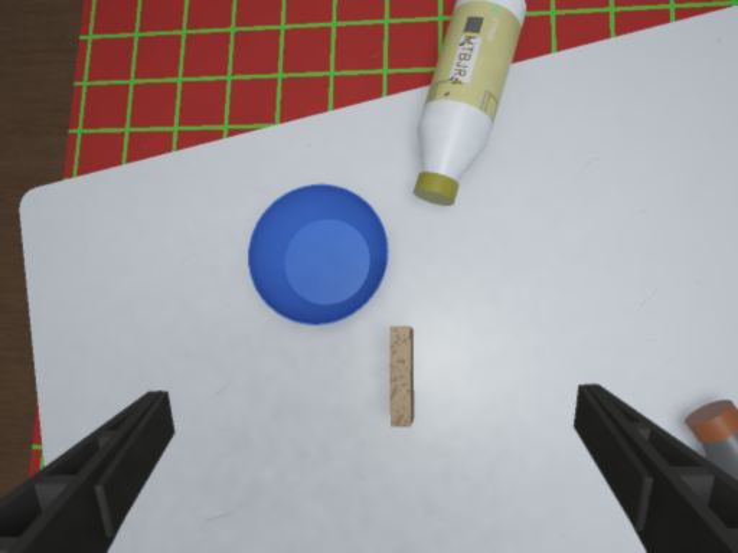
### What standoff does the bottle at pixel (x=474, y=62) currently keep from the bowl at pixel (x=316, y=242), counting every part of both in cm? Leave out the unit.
3.2

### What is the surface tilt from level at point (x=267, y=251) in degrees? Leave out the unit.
61

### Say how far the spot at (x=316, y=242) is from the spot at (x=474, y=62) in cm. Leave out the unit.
16.6

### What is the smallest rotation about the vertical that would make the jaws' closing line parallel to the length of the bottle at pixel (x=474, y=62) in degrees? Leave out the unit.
72

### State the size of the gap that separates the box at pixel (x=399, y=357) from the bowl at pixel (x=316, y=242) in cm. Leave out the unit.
2.2

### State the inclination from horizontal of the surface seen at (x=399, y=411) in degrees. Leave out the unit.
0

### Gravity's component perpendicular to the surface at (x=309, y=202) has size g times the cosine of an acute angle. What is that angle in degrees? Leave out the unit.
63

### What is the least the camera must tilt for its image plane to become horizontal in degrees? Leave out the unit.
11

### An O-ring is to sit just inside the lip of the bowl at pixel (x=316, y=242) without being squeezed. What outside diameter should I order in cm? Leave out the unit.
9.6

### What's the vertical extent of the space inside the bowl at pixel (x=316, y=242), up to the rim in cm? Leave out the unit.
3.2

